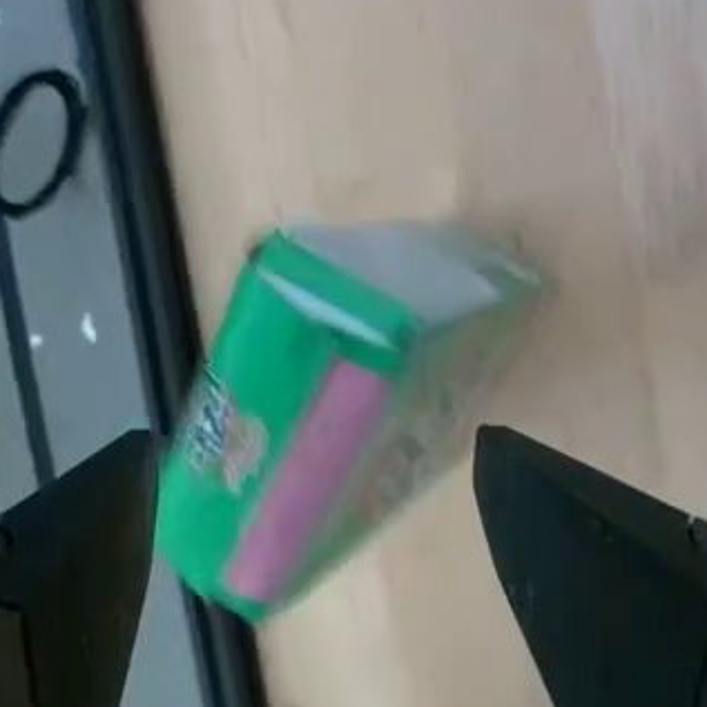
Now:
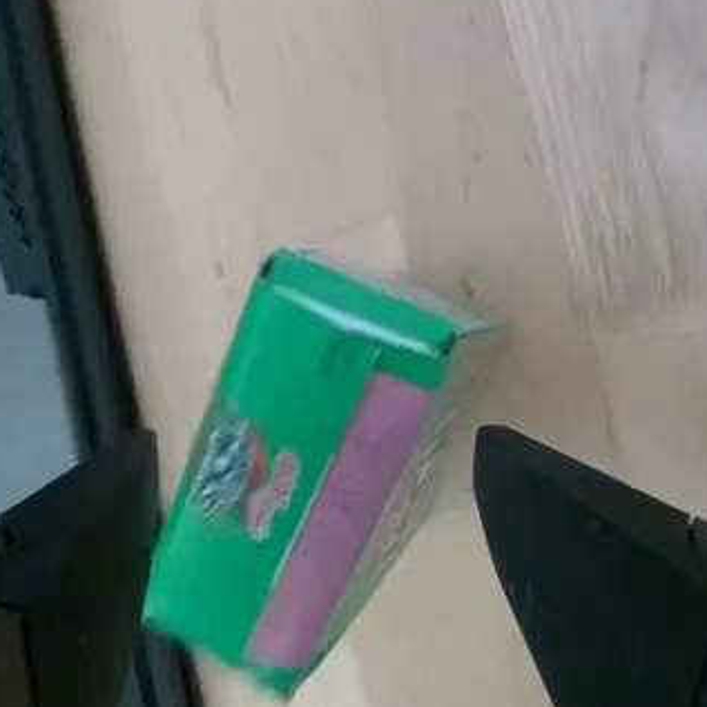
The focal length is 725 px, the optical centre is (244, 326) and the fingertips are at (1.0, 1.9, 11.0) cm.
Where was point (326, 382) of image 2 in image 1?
[291, 365]
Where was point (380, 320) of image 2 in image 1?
[349, 308]
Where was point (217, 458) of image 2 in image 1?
[205, 422]
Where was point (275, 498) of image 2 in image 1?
[246, 463]
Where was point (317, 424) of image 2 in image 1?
[283, 402]
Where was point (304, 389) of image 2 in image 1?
[274, 368]
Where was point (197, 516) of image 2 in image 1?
[189, 468]
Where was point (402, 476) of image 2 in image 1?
[369, 449]
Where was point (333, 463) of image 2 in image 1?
[296, 437]
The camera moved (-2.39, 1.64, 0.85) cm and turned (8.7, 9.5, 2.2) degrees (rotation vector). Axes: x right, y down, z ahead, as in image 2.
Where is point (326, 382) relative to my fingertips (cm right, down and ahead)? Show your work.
Match in image 1: (291, 365)
Lens distortion: small
With the camera's turn undone = (291, 365) rotated by (-8.7, -9.5, -2.2) degrees = (174, 478)
Disparity in x = 174 - 326 = -152 px
Pixels from centre = 174 - 244 = -70 px
Depth = (focal length × move right - pixels from centre × move ahead) / disparity = (725 × (-2.39) - (-70) × 0.85) / (-152) = (-1732.75 - (-59.5)) / (-152) = -1673.25 / (-152) = 11.0 cm
Right of the camera = (x - centre x) × depth / focal length = (326 - 244) × 11.0 / 725 = 1.2 cm
Down from the camera = (y - centre y) × depth / focal length = (382 - 326) × 11.0 / 725 = 0.8 cm
From the fingertips = (right, down, depth) - fingertips = (1.2, 0.8, 11.0) - (1.0, 1.9, 11.0) = (0.2, -1.1, 0.0) cm
Between the fingers? yes
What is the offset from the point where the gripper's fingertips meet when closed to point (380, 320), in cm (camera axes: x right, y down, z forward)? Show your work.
Match in image 1: (349, 308)
Lens distortion: small
With the camera's turn undone = (349, 308) rotated by (-8.7, -9.5, -2.2) degrees = (230, 417)
Disparity in x = 230 - 380 = -150 px
Pixels from centre = 230 - 244 = -14 px
Depth = (focal length × move right - pixels from centre × move ahead) / disparity = (725 × (-2.39) - (-14) × 0.85) / (-150) = (-1732.75 - (-11.9)) / (-150) = -1720.85 / (-150) = 11.5 cm
Right of the camera = (x - centre x) × depth / focal length = (380 - 244) × 11.5 / 725 = 2.2 cm
Down from the camera = (y - centre y) × depth / focal length = (320 - 326) × 11.5 / 725 = -0.1 cm
From the fingertips = (right, down, depth) - fingertips = (2.2, -0.1, 11.5) - (1.0, 1.9, 11.0) = (1.2, -2.0, 0.5) cm
Between the fingers? maybe
